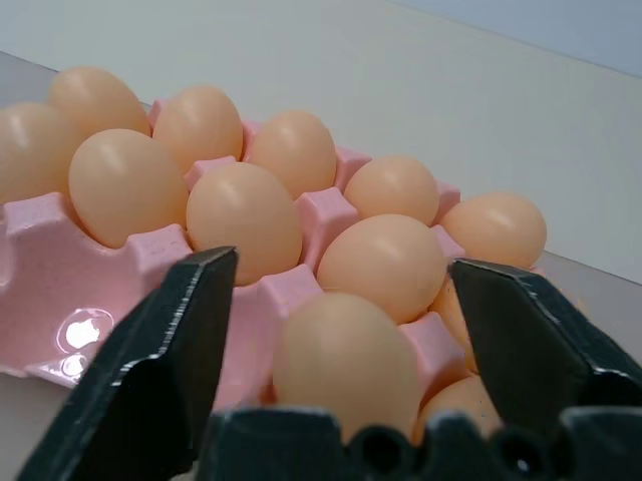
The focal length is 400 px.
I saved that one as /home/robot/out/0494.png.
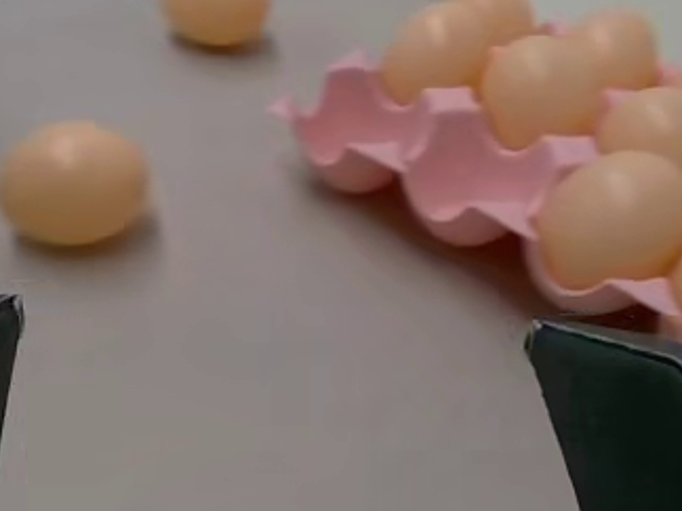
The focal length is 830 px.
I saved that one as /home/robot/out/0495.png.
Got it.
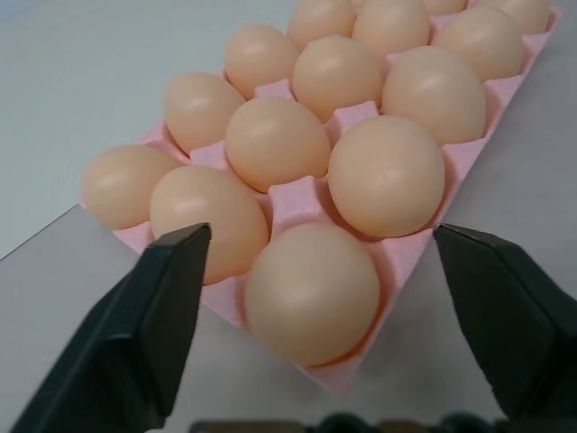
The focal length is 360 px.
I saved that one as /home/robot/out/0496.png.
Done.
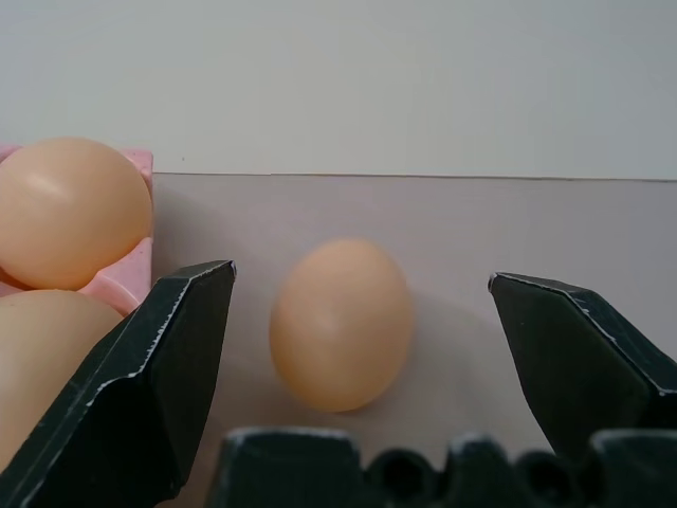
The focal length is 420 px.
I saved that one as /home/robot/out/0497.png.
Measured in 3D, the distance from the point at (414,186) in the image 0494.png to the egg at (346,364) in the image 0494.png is 9.5 cm.
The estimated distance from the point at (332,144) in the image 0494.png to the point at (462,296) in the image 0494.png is 10.5 cm.
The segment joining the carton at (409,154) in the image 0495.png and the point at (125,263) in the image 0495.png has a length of 10.5 cm.
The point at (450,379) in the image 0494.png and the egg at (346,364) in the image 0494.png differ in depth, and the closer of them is the egg at (346,364) in the image 0494.png.
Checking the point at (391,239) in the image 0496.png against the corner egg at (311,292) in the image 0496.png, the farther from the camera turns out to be the point at (391,239) in the image 0496.png.
